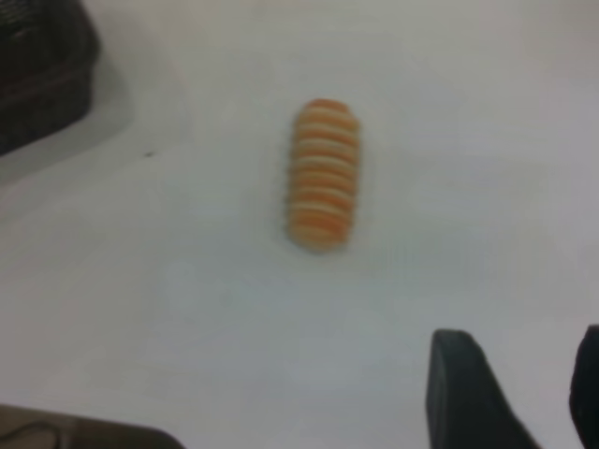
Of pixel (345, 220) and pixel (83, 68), pixel (83, 68) is higher.
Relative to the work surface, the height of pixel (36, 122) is 3.1 cm.
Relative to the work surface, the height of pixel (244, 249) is 0.0 cm.
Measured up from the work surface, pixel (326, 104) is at 3.5 cm.
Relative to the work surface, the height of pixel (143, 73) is 0.0 cm.
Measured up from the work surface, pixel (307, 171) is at 4.1 cm.
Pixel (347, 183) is 3.6 cm above the work surface.
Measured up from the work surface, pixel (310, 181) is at 4.2 cm.
